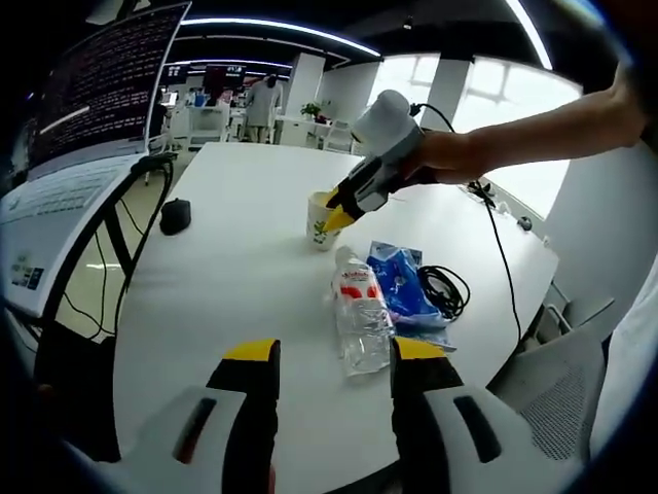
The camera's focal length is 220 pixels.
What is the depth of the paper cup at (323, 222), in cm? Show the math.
Physical size: about 9.6 cm
Opposite edges: (323, 192), (323, 250)
Size in pixels = 250 - 192 = 58 px
Distance from the camera = focal length * physical size / size in pixels = 220 * 9.6 / 58 = 36.4 cm
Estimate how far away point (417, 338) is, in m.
0.234
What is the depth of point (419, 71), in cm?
276.8
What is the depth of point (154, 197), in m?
1.533
